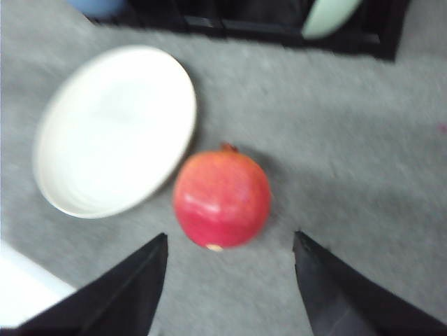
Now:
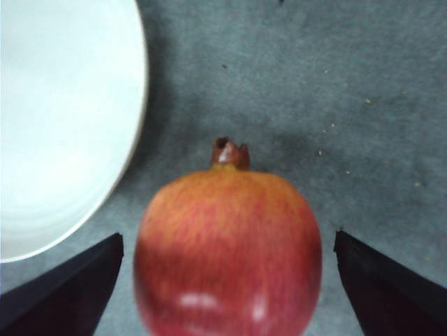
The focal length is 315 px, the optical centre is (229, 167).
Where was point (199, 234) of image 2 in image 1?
[205, 163]
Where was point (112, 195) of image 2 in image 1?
[165, 188]
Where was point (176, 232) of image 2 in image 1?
[196, 164]
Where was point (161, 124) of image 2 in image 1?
[197, 149]
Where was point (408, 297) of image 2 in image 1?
on the gripper
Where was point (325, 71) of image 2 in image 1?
[284, 121]
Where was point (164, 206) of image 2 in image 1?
[192, 159]
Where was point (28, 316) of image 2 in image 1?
on the gripper
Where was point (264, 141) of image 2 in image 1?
[251, 155]
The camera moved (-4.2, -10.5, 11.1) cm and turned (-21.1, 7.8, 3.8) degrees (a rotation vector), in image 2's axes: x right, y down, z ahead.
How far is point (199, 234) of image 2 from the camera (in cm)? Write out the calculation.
Same point in image 1: (205, 163)
Lens distortion: small
Corrected for the turn = (205, 163) rotated by (21.1, -7.8, -3.8) degrees = (153, 43)
Disparity in y = 43 - 234 = -191 px
Pixels from centre = 43 - 167 = -124 px
Depth = (focal length · move down - pixels from centre · move ahead) / disparity = (315 · (-10.5) - (-124) · 11.1) / (-191) = (-3307.5 - (-1376.4)) / (-191) = -1931.1 / (-191) = 10.1 cm
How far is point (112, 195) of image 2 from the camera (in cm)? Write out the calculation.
Same point in image 1: (165, 188)
Lens distortion: small
Corrected for the turn = (165, 188) rotated by (21.1, -7.8, -3.8) degrees = (112, 74)
Disparity in y = 74 - 195 = -121 px
Pixels from centre = 74 - 167 = -93 px
Depth = (focal length · move down - pixels from centre · move ahead) / disparity = (315 · (-10.5) - (-93) · 11.1) / (-121) = (-3307.5 - (-1032.3)) / (-121) = -2275.2 / (-121) = 18.8 cm
